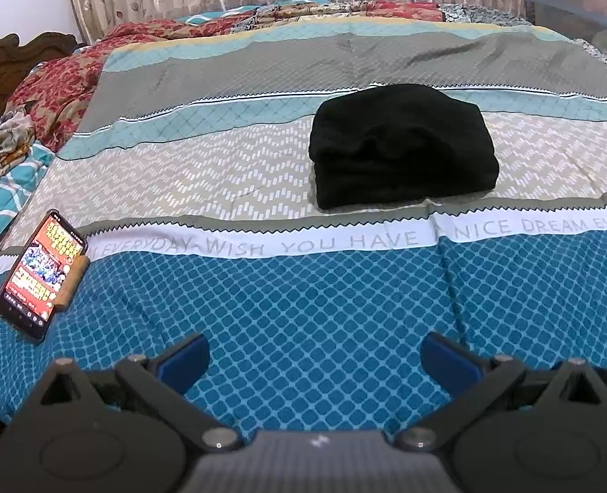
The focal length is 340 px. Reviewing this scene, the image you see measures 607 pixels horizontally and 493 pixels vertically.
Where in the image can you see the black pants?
(403,143)

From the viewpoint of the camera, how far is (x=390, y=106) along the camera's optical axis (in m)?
0.40

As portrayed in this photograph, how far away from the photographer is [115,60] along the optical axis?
774 millimetres

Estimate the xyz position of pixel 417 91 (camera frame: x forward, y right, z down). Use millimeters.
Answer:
(410, 153, -215)

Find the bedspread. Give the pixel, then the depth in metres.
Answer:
[320, 309], 0.285 metres

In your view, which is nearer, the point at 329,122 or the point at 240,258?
the point at 240,258

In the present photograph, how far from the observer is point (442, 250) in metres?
0.30

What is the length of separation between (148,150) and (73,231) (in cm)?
27.3

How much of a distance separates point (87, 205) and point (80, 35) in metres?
1.35

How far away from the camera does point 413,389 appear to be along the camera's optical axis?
215 millimetres

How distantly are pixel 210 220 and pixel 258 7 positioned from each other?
1102 millimetres

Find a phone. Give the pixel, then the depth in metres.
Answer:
(41, 273), 0.325 metres

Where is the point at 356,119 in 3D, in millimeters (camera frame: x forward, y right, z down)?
(397, 64, -159)

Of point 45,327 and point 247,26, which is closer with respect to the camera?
point 45,327

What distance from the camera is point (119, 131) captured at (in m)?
0.65

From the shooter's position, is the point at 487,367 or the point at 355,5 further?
the point at 355,5

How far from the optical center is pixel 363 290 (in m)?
0.29

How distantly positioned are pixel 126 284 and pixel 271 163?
26.2 centimetres

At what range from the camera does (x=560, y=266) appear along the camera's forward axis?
0.26 m

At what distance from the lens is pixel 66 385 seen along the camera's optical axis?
0.07m
